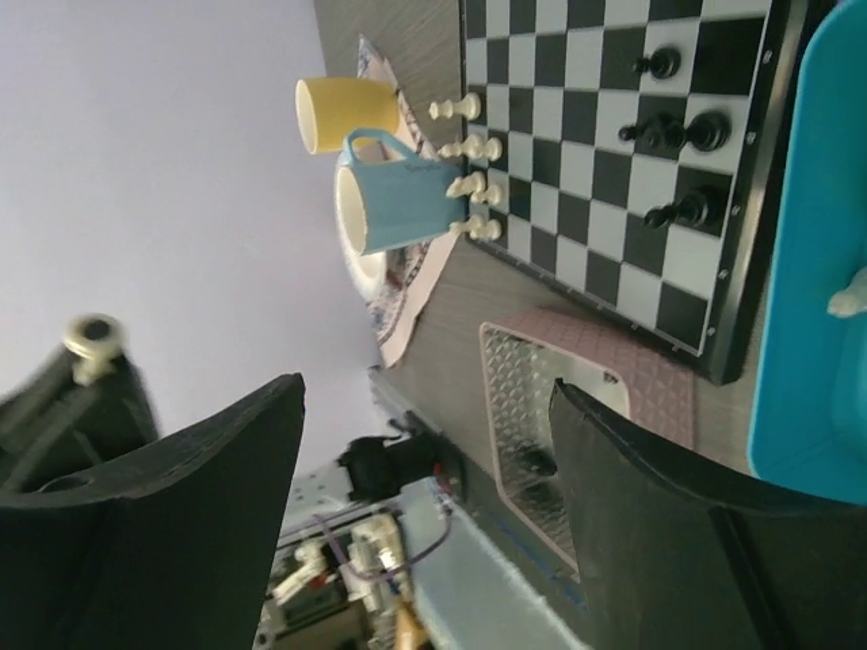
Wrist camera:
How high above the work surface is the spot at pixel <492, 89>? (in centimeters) Its height is 1.7 centimetres.
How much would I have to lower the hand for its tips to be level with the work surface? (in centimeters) The tips are 19.5 centimetres up.
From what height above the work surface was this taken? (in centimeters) The camera is at 24.2 centimetres.
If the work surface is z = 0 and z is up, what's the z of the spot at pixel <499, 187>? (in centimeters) It's 1.8 centimetres up.
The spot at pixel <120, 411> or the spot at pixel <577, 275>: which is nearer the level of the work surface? It's the spot at pixel <577, 275>.
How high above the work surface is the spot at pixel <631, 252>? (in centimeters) It's 1.7 centimetres up.
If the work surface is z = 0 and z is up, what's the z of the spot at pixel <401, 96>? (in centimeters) Its height is 0.0 centimetres.
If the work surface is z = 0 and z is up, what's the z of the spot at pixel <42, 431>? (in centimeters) Its height is 31.5 centimetres.
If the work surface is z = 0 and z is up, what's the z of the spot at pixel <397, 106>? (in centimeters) Its height is 0.0 centimetres.
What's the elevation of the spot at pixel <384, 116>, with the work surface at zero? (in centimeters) Its height is 2.1 centimetres.
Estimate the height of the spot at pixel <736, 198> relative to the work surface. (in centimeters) Its height is 1.8 centimetres.
